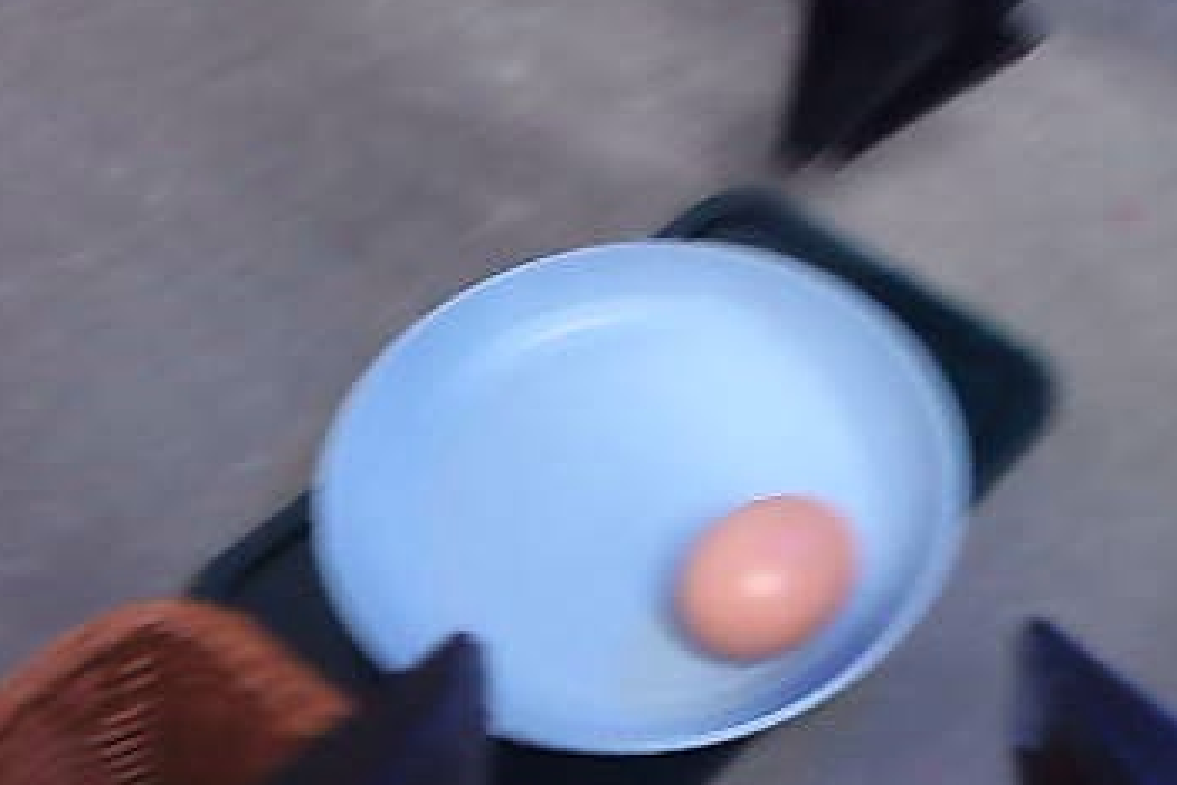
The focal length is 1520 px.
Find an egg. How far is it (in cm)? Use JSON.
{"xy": [769, 571], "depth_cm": 45.6}
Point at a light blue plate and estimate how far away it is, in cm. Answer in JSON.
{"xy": [538, 451], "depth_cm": 52.5}
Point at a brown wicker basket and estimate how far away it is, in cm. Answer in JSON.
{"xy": [149, 719], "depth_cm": 41.2}
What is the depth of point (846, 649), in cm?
45.6
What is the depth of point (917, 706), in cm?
46.2
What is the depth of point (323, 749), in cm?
10.2
